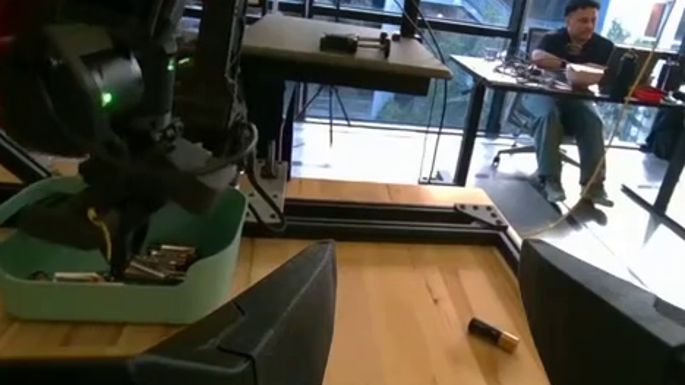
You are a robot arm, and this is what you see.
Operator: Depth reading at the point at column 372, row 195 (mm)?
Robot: 697 millimeters
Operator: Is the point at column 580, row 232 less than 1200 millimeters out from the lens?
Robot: no
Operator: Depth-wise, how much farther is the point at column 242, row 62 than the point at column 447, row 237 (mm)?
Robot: 339 millimeters
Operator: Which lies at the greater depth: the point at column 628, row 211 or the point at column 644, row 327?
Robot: the point at column 628, row 211
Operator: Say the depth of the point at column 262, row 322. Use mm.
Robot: 69 millimeters
